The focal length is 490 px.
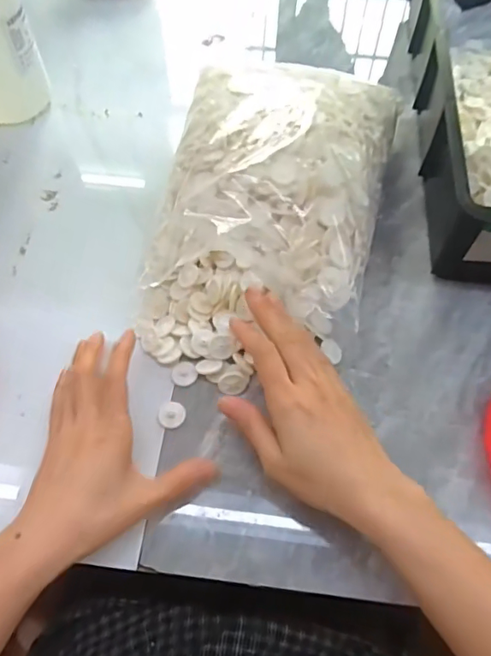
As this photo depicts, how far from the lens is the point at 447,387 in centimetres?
41.2

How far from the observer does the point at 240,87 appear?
18.68 inches

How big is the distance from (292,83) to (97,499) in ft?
1.279

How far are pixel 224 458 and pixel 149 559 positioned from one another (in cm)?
8.8

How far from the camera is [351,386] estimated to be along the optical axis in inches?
16.31

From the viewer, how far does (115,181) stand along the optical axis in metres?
0.535

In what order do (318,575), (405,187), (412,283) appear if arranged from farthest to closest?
1. (405,187)
2. (412,283)
3. (318,575)

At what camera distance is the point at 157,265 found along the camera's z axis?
43.8cm

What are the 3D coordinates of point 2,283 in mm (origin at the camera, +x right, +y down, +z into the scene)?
(-221, -40, 448)

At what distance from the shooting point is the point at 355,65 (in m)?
0.636

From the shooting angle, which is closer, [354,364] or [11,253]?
[354,364]

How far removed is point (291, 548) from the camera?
350 millimetres

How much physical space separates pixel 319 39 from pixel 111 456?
0.587 metres

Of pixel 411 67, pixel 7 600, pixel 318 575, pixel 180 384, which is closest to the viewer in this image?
pixel 7 600

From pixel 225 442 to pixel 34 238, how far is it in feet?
0.915

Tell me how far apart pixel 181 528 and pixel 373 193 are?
0.322 metres

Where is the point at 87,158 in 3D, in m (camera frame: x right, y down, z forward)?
(-0.173, -0.187, 0.541)

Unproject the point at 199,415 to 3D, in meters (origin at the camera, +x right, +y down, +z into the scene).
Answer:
(-0.037, 0.071, 0.401)

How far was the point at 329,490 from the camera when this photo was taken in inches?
12.43

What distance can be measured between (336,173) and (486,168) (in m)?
0.166

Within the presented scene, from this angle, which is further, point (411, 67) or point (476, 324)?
point (411, 67)

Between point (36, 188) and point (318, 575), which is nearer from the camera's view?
point (318, 575)

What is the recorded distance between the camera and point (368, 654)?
42.5 centimetres
